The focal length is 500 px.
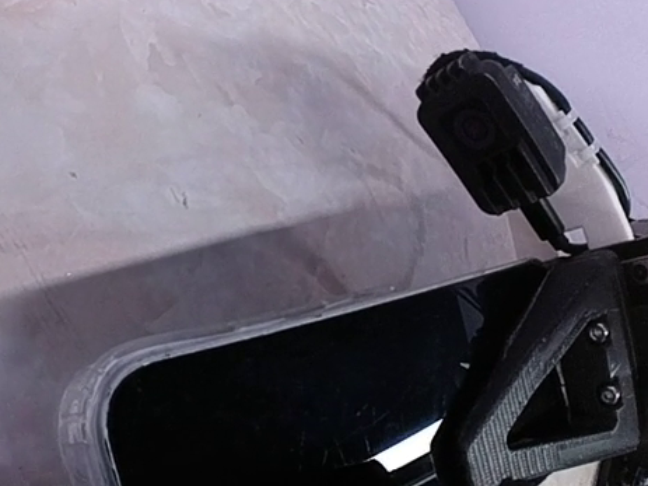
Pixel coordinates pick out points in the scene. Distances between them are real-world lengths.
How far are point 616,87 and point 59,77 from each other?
66.8 cm

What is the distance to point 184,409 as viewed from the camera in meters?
0.077

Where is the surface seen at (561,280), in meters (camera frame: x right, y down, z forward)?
(0.073, 0.011, 0.140)

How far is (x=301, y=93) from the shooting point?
224mm

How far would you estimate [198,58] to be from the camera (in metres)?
0.180

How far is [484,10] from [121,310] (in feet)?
2.321

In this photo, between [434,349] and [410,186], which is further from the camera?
[410,186]

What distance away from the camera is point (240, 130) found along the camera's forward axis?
18.1 centimetres

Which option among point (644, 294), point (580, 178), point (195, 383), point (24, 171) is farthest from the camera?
point (580, 178)

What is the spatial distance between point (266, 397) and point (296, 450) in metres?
0.012

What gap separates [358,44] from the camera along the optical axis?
0.978 feet

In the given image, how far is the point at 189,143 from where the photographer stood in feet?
0.524

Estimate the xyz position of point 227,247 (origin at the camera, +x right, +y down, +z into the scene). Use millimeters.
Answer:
(-31, 1, 155)

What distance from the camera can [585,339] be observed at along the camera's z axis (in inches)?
5.37

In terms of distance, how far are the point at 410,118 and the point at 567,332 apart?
212 millimetres

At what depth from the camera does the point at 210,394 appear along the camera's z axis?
80mm

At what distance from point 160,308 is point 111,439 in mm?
63

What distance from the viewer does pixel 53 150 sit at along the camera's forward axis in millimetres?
121

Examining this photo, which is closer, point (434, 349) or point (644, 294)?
point (434, 349)

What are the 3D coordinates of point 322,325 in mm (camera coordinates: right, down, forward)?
(0, 17, 98)

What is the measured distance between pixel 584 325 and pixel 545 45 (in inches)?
24.41

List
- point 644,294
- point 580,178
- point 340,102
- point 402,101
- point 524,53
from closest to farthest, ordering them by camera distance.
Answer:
point 644,294 → point 580,178 → point 340,102 → point 402,101 → point 524,53
